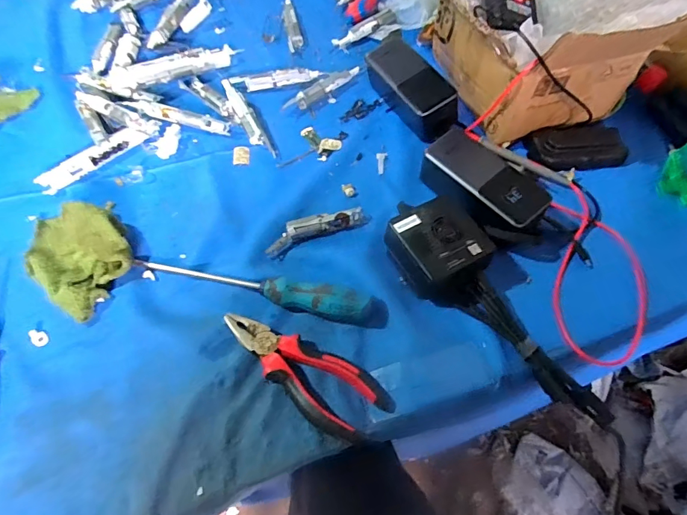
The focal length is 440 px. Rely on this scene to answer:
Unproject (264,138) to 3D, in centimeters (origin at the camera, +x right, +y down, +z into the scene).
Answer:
(-9.3, -14.0, 52.1)

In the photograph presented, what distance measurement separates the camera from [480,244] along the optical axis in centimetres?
40.5

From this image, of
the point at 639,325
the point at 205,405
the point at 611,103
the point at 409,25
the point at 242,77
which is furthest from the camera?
the point at 409,25

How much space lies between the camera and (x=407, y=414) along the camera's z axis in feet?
1.214

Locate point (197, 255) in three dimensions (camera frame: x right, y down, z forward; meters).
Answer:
(-0.148, -0.002, 0.450)

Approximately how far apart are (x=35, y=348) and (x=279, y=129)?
341mm

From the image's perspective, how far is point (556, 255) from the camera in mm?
442

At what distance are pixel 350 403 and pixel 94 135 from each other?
41.6 cm

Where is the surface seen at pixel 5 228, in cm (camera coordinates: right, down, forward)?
(-35.4, -3.0, 46.5)

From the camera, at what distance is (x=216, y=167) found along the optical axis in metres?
0.513

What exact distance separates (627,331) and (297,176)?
368 millimetres

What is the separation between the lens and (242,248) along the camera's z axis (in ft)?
1.490

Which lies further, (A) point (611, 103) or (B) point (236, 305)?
(A) point (611, 103)

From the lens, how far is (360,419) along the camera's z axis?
1.213 ft

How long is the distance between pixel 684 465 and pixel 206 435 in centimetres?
90.3

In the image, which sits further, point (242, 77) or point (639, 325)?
point (242, 77)

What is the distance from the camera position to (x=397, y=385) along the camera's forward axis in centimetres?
38.1

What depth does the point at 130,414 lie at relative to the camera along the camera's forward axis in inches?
14.41

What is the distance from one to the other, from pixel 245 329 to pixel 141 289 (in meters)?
0.118

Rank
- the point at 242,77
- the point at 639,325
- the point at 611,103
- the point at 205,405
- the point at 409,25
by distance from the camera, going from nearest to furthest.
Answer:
the point at 205,405, the point at 639,325, the point at 611,103, the point at 242,77, the point at 409,25

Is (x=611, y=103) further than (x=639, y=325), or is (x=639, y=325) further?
(x=611, y=103)

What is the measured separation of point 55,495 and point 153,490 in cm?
7.3

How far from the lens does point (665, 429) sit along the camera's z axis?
82.5cm
